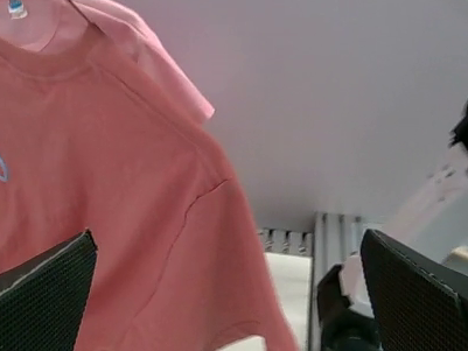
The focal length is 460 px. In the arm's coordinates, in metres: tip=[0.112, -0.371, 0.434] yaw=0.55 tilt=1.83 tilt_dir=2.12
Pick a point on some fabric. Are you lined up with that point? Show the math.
Fabric: at (200, 301)
Where the gripper would land if lowered straight down: below the image
Error right in the image ≈ -0.032 m
Error up in the image ≈ 0.165 m
Image right, in the arm's axes = (cos(yaw), sin(yaw)) = (cos(0.55), sin(0.55)) = (0.853, 0.523)
Image up, in the arm's axes = (-sin(yaw), cos(yaw)) = (-0.523, 0.853)
Move = error right · image right + error up · image up = -0.032 · (0.853, 0.523) + 0.165 · (-0.523, 0.853) = (-0.114, 0.124) m
Target = tip + move = (0.112, -0.371) + (-0.114, 0.124) = (-0.002, -0.247) m
Length of the move = √((-0.114)² + 0.124²) = 0.168 m
Lined up (within 0.02 m)? 0.168 ≥ 0.02, so no
